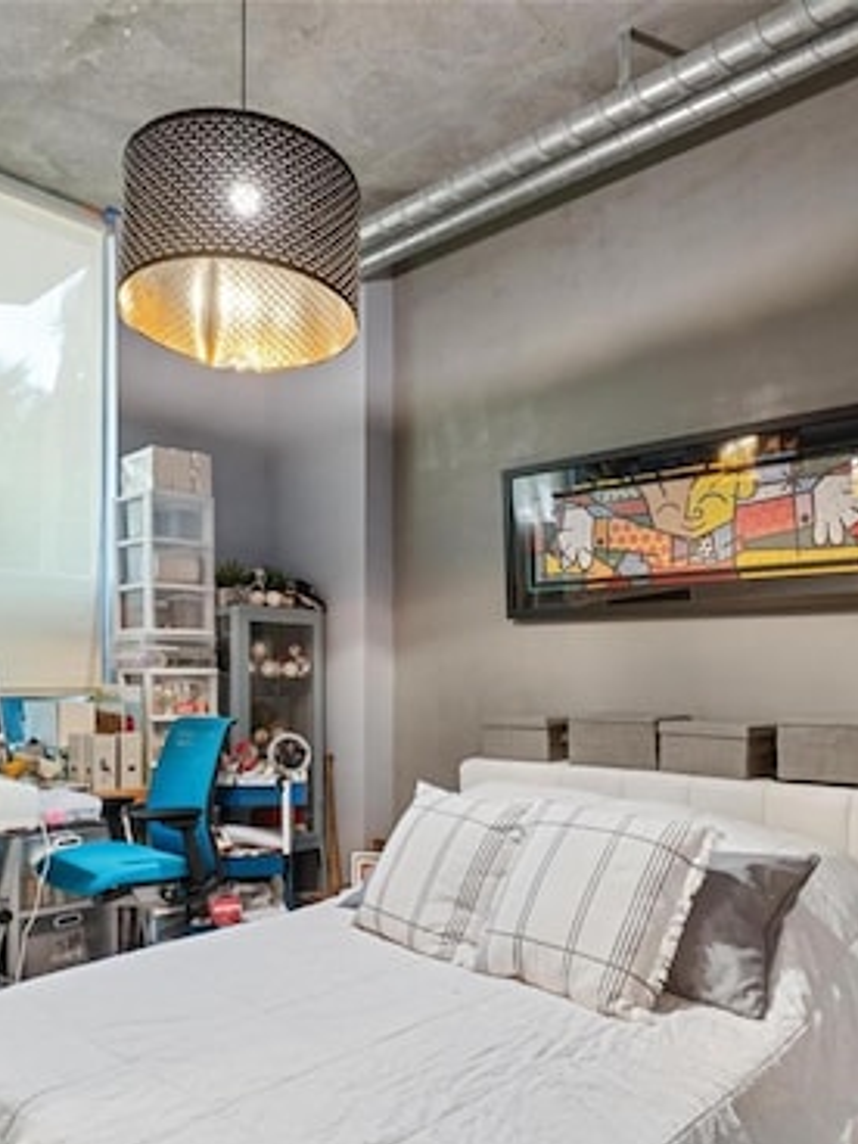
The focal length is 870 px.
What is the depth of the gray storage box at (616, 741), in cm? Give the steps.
Edge pixels: (566, 737), (659, 742)
Real size ≈ 31.9 cm
Size in the image = √((659 - 566)² + (742 - 737)²) = 93 px
Depth = focal length · real size / size in the image = 870 · 31.9 / 93 = 298.4 cm
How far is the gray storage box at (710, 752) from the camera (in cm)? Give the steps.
Edge pixels: (658, 745), (776, 752)
Real size ≈ 37.0 cm
Size in the image = √((776 - 658)² + (752 - 745)²) = 118 px
Depth = focal length · real size / size in the image = 870 · 37.0 / 118 = 272.8 cm
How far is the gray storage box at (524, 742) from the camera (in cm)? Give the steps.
Edge pixels: (480, 740), (568, 740)
Real size ≈ 32.7 cm
Size in the image = 568 - 480 = 88 px
Depth = focal length · real size / size in the image = 870 · 32.7 / 88 = 323.3 cm
